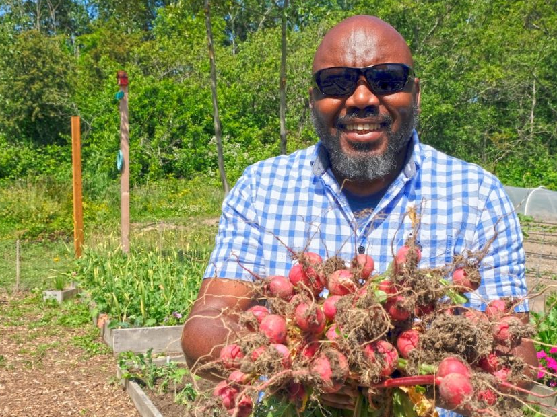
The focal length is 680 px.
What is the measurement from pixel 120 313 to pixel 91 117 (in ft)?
46.2

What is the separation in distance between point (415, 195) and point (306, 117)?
1586 centimetres

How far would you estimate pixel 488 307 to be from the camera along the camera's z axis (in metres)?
1.50

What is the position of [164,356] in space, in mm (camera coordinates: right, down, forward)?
(-959, 1245, 5736)

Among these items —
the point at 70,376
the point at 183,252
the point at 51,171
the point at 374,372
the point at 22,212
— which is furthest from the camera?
the point at 51,171

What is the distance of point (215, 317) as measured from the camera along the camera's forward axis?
1.63m

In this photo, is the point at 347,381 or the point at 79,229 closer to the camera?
the point at 347,381

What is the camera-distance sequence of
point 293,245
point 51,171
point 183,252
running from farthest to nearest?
point 51,171
point 183,252
point 293,245

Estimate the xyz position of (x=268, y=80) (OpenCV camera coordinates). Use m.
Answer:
(-0.28, -3.52, 18.65)

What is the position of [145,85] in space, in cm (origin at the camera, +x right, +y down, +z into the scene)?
(-353, -329, 1819)

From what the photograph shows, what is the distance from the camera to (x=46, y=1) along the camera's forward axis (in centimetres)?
3825

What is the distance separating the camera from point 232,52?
25.5 meters

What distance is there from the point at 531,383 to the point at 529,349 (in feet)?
0.41

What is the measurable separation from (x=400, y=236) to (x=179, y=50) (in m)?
21.0

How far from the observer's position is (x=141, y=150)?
17624 millimetres

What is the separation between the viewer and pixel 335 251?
2.01 metres

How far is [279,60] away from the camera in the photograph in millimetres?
18643

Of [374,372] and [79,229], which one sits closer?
[374,372]

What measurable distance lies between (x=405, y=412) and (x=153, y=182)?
52.4 ft

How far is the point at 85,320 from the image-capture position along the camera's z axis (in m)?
7.27

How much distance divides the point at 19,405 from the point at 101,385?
2.09 feet

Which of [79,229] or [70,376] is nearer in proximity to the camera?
[70,376]

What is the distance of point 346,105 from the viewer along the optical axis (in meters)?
2.08
